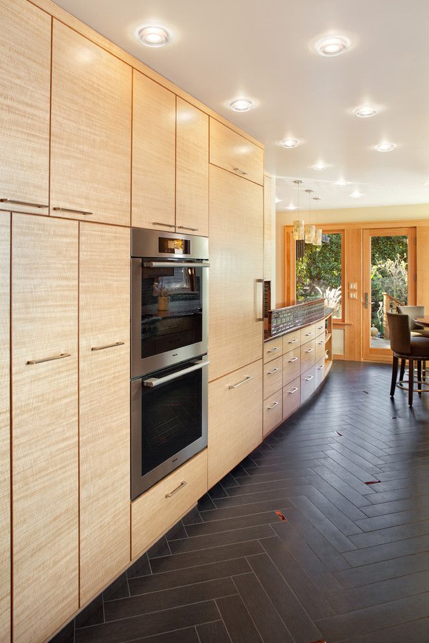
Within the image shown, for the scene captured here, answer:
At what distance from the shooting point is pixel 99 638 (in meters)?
1.81

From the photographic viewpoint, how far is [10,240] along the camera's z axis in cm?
150

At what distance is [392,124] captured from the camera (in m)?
3.34

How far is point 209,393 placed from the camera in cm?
285

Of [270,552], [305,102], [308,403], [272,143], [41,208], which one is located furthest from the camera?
[308,403]

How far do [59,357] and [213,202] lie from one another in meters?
1.58

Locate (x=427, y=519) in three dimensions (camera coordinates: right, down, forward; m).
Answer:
(1.28, 1.19, 2.73)

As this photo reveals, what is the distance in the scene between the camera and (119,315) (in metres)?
2.02

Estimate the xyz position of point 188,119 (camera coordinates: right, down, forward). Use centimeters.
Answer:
(-15, -116, 259)

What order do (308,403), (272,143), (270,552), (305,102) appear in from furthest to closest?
(308,403) → (272,143) → (305,102) → (270,552)

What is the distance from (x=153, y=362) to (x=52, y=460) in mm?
718

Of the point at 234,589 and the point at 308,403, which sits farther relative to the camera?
the point at 308,403

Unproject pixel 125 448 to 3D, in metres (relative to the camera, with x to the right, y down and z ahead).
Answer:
(-0.41, 0.59, 2.10)

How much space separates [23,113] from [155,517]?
193 cm

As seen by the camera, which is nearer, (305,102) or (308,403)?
(305,102)

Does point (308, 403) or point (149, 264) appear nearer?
point (149, 264)

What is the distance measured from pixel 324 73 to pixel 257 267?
1.46 meters

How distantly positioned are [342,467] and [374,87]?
263 cm

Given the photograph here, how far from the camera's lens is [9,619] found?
1.54 meters

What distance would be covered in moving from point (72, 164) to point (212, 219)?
1230mm

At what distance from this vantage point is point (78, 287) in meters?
1.80

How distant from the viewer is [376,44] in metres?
2.14

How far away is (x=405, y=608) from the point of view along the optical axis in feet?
6.51
